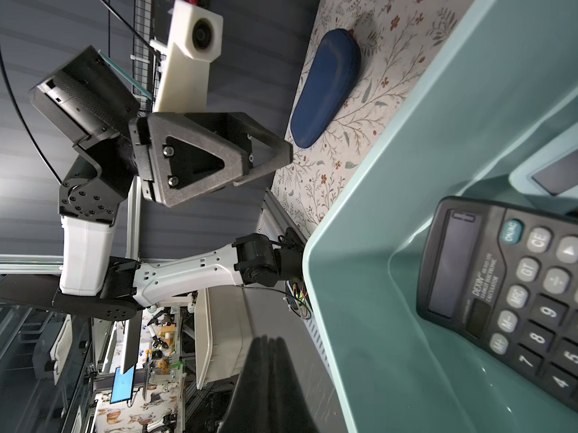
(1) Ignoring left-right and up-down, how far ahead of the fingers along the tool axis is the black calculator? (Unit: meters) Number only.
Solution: 0.067
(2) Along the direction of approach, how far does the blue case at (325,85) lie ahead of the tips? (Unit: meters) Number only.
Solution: 0.422
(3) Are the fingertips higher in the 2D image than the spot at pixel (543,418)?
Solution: yes
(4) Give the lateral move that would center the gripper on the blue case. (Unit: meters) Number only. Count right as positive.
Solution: 0.094
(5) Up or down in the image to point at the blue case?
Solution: up
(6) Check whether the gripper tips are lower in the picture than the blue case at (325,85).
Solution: yes
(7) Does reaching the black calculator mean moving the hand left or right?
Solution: right
